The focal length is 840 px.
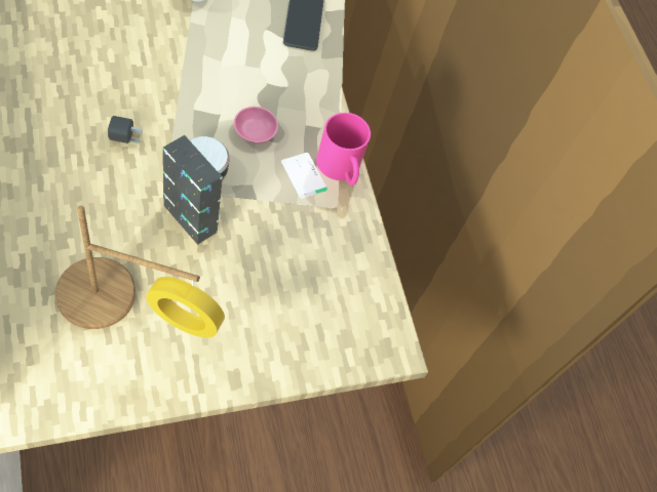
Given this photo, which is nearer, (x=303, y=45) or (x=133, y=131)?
(x=133, y=131)

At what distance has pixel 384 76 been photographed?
2.170 meters

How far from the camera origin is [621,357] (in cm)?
250.1

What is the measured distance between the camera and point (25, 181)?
1.395 m

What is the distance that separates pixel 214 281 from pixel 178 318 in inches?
6.46

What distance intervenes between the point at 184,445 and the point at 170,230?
3.109 ft

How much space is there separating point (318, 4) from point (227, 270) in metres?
0.628

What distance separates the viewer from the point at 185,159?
1264 mm

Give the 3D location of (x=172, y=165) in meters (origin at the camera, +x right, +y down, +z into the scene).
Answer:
(-0.237, -0.123, 1.278)

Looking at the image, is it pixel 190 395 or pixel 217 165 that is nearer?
pixel 190 395

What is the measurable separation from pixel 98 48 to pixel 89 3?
4.46 inches

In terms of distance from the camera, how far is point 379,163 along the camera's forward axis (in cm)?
230.0

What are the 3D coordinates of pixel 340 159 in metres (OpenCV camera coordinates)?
(0.020, -0.149, 1.442)

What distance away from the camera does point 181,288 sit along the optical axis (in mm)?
1132

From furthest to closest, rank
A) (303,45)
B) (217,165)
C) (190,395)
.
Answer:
(303,45) > (217,165) > (190,395)

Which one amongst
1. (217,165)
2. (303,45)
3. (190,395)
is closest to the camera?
(190,395)

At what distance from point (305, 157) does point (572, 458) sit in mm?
1316

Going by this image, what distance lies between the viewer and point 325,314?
1368mm

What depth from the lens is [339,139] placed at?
1.521m

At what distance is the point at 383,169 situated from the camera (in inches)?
89.49

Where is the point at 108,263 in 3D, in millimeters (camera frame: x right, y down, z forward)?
(-350, 29, 1333)

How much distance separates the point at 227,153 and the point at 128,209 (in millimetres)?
193
